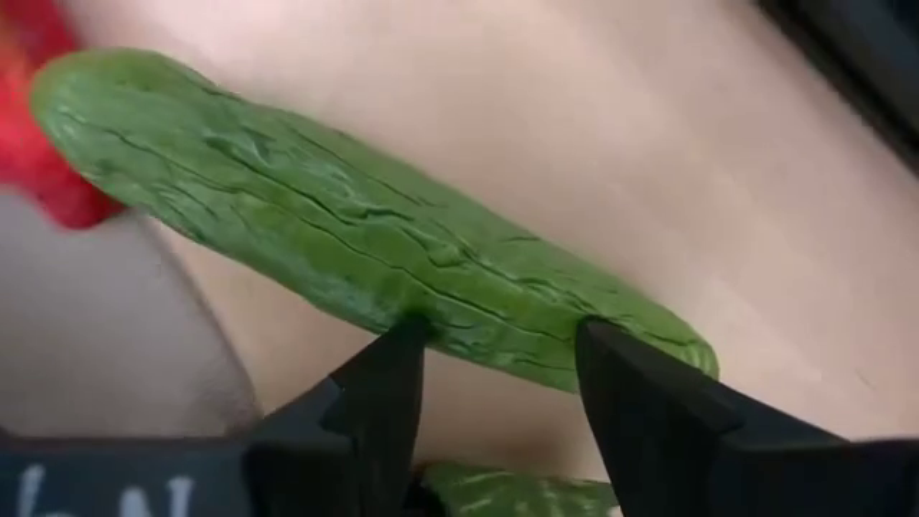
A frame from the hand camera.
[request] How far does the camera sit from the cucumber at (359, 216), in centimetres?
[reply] roughly 10 cm
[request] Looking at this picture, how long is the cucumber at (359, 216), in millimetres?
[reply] roughly 122 mm
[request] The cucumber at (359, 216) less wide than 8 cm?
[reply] yes
